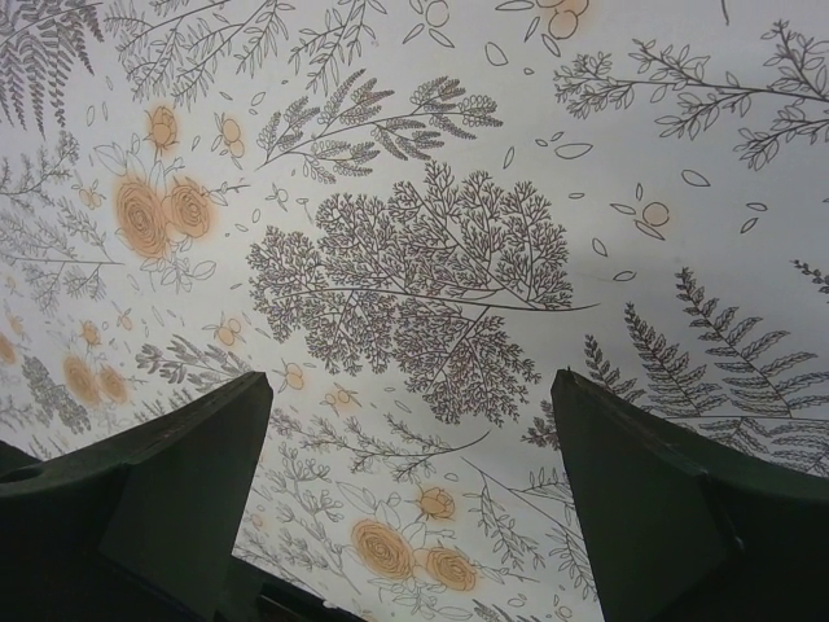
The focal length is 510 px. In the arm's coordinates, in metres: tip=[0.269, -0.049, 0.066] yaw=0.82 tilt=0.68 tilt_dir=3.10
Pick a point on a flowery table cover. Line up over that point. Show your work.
Flowery table cover: pixel (404, 207)
Where the gripper would land: (479, 319)
Gap right in the image: about -0.033 m
Gap up in the image: about 0.039 m
Image right, in the arm's axes = (cos(yaw), sin(yaw)) = (cos(0.82), sin(0.82)) = (0.682, 0.731)
Image up, in the arm's axes = (-sin(yaw), cos(yaw)) = (-0.731, 0.682)
Move = gap right * image right + gap up * image up = -0.033 * (0.682, 0.731) + 0.039 * (-0.731, 0.682) = (-0.051, 0.002) m
Goal = tip + move = (0.269, -0.049) + (-0.051, 0.002) = (0.218, -0.047) m
Distance to move = sqrt((-0.051)^2 + 0.002^2) = 0.051 m
Already lined up (within 0.02 m)? 0.051 >= 0.02, so no
